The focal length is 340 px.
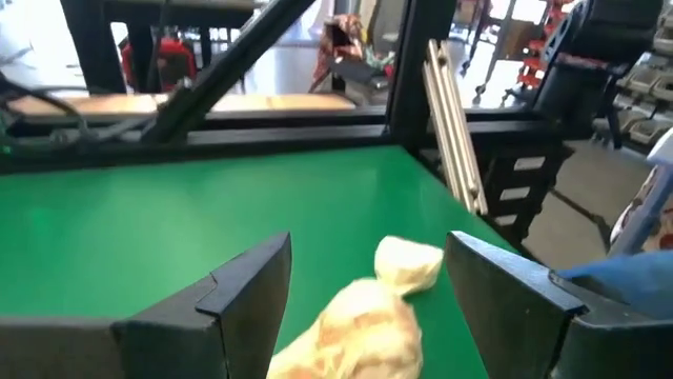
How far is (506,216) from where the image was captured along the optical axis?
17.65 inches

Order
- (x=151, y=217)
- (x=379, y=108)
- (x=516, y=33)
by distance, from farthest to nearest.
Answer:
1. (x=516, y=33)
2. (x=379, y=108)
3. (x=151, y=217)

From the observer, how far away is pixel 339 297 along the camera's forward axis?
132 mm

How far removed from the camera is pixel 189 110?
0.864 ft

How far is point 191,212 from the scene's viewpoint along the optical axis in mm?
225

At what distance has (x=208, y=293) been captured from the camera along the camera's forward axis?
0.07m

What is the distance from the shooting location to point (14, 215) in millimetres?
206

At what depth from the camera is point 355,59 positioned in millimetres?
2377

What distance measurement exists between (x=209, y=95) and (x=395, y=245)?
0.609ft

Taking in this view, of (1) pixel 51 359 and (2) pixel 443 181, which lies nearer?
(1) pixel 51 359

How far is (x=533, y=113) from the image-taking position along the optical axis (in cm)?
43.9

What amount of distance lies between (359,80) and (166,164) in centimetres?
215.0

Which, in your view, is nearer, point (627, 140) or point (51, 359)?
point (51, 359)

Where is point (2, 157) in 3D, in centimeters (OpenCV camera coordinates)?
(-23.4, -2.5, 23.5)

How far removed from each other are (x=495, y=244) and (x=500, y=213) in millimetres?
238

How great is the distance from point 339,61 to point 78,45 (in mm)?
1877

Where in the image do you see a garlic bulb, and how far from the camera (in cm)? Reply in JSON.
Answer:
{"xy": [358, 315], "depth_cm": 12.2}

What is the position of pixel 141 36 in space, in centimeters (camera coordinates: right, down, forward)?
(-53.6, -42.4, 91.3)
